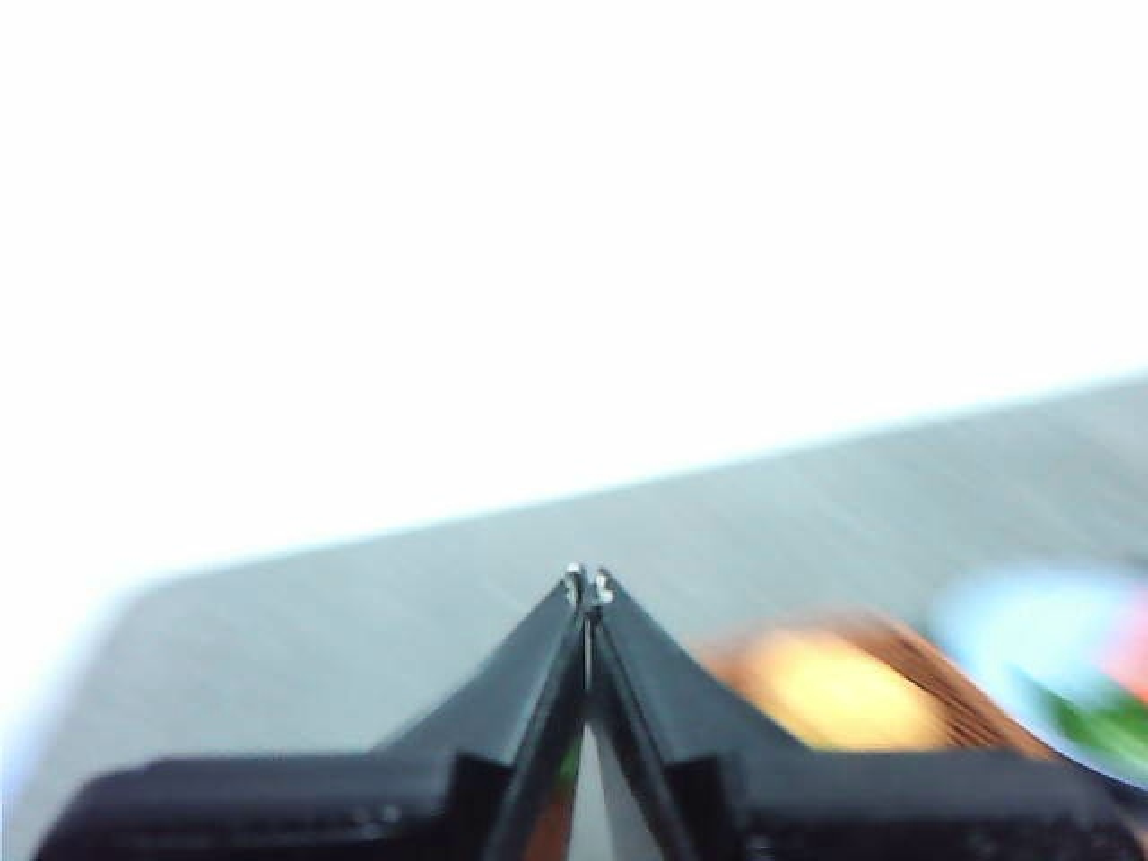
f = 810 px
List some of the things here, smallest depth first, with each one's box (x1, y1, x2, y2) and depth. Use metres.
brown wooden tray: [696, 612, 1055, 759]; 0.404 m
yellow food item: [741, 633, 947, 750]; 0.436 m
green vegetable: [1030, 678, 1148, 778]; 0.443 m
light blue plate: [931, 563, 1148, 793]; 0.535 m

